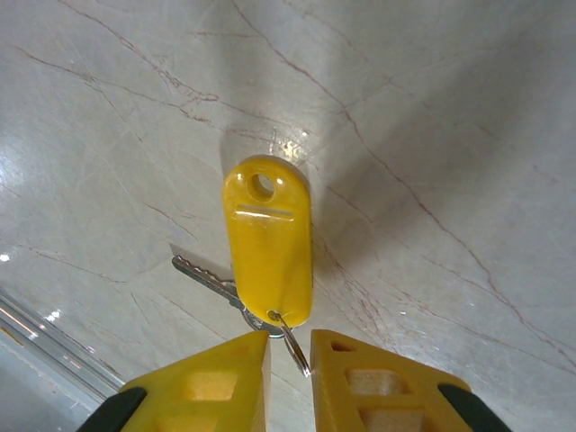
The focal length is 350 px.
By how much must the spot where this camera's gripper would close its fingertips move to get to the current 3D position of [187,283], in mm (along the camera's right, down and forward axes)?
(-33, -14, 23)

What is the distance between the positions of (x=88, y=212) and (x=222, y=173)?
0.063 metres

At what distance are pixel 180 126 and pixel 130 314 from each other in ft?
0.312

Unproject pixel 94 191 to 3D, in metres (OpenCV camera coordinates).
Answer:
(-0.060, -0.008, 0.112)

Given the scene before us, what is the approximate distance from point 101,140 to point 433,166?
0.086m

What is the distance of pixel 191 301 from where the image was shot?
12.0 centimetres

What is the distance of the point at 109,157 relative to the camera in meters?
0.101

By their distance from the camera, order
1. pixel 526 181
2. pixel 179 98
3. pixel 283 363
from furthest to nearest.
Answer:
pixel 283 363 → pixel 179 98 → pixel 526 181

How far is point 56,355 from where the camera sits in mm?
221

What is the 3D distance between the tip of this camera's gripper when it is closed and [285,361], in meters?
0.025

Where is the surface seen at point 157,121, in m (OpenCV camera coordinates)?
(-0.031, -0.023, 0.086)

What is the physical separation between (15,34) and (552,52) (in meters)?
0.118

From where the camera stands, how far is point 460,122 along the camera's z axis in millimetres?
58

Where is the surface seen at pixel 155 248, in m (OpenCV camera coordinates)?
(-0.041, 0.010, 0.114)

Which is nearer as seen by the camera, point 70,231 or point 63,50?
point 63,50

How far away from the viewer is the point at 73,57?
87 millimetres

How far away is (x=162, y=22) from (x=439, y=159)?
6.1cm

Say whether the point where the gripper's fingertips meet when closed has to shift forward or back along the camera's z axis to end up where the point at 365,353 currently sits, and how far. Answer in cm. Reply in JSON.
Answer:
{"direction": "back", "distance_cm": 1.7}

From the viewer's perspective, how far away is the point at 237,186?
0.080m

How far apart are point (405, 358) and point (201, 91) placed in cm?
7.1

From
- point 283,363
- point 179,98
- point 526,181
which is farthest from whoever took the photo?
point 283,363

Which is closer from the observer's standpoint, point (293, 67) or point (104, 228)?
point (293, 67)

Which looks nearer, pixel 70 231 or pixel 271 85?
pixel 271 85

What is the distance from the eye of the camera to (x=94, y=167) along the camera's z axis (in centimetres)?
10.6

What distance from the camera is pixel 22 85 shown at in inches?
3.97

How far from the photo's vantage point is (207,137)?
82mm

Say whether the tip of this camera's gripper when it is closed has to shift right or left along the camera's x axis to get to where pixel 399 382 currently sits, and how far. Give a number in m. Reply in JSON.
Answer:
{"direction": "right", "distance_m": 0.021}
